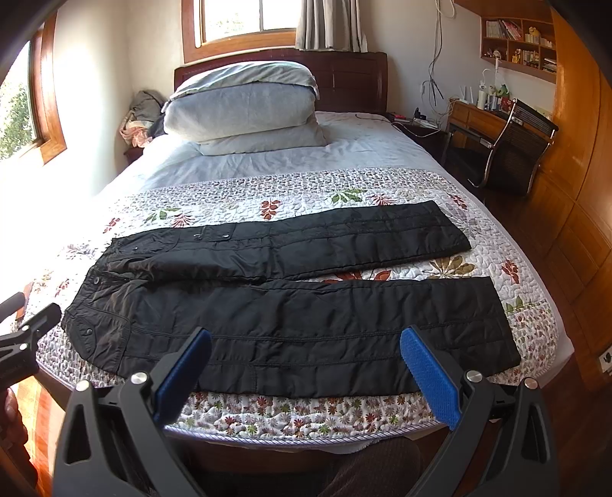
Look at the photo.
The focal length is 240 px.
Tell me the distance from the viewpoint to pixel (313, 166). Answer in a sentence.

It's roughly 849 mm from the lens.

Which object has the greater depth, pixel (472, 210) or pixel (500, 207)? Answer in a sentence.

Pixel (500, 207) is further away.

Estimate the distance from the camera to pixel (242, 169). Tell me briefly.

861 mm, roughly.

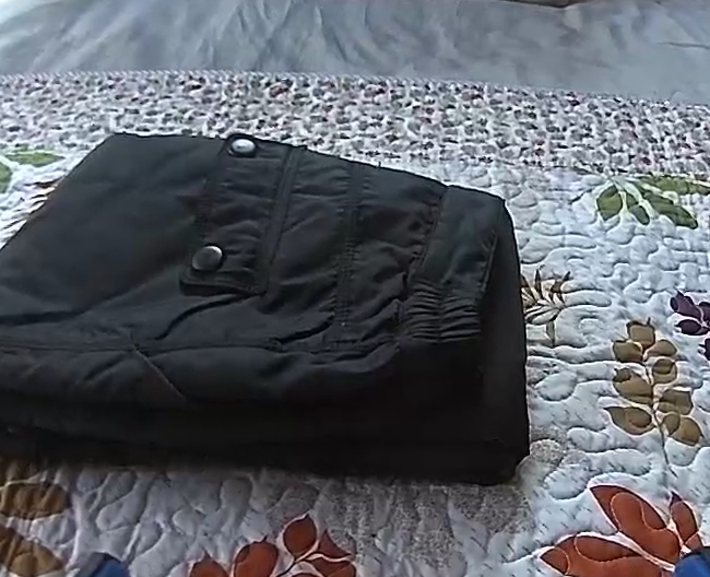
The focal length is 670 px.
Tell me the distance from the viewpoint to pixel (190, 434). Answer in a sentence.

It's roughly 315 mm from the lens.

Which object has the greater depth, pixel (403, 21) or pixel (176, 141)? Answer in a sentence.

Pixel (403, 21) is further away.

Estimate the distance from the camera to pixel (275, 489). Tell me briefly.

335 mm, roughly.

